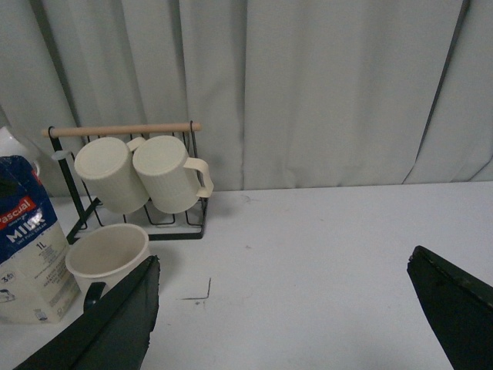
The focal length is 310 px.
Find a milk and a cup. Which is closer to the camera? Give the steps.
Milk: at (27, 243), depth ≈ 33.1 cm
Cup: at (108, 254), depth ≈ 41.4 cm
Compare the depths: 33.1 < 41.4
Answer: milk
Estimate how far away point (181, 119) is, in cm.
51.8
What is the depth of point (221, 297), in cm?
40.5
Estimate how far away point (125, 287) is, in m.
0.081
